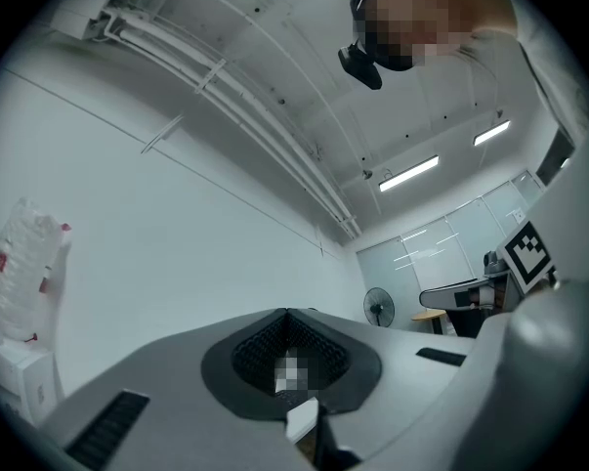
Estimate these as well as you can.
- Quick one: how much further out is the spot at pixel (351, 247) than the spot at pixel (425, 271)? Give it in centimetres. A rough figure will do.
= 132
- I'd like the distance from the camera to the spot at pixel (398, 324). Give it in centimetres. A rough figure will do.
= 238
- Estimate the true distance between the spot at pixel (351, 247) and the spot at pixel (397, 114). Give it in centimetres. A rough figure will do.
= 321
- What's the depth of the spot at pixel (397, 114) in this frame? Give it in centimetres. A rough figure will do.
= 203
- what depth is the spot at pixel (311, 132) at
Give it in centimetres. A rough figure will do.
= 244
